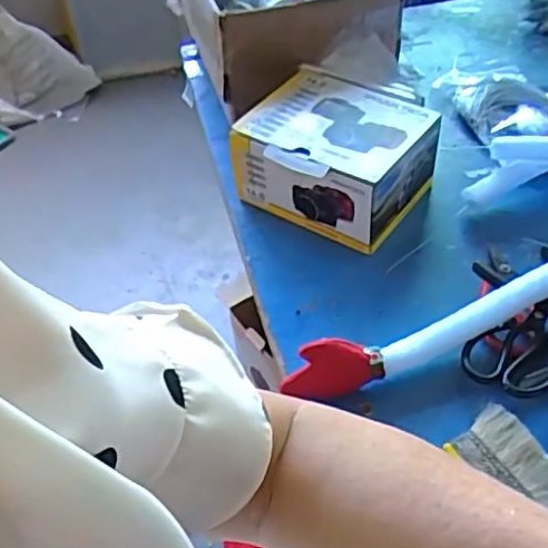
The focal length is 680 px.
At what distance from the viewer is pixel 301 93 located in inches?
37.63

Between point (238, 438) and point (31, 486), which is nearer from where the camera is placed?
point (31, 486)

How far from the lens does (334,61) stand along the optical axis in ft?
3.352

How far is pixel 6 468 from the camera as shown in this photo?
0.597ft

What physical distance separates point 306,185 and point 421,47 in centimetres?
55.5

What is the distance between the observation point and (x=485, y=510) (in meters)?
0.252

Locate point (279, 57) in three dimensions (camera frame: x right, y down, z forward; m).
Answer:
(0.010, -0.317, 1.032)

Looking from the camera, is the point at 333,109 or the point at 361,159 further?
the point at 333,109

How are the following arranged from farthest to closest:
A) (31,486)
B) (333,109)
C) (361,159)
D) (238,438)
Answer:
(333,109) → (361,159) → (238,438) → (31,486)

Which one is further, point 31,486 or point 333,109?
point 333,109

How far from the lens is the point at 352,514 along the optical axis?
273mm

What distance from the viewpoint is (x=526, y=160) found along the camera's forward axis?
91.9 centimetres

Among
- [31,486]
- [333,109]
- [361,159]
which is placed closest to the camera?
[31,486]

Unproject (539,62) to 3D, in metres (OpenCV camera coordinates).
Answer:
(0.477, -0.374, 1.236)

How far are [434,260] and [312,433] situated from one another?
619 mm

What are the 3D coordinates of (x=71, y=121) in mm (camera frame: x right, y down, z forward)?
(-776, -581, 2719)

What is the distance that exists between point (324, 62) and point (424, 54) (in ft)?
1.101

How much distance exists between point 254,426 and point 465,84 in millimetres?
963

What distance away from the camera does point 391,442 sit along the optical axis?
0.964 ft

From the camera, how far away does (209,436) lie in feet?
0.881

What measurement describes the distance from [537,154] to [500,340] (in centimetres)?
29.4

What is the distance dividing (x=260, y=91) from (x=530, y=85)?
1.467 feet

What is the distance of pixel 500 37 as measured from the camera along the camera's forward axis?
4.194 feet
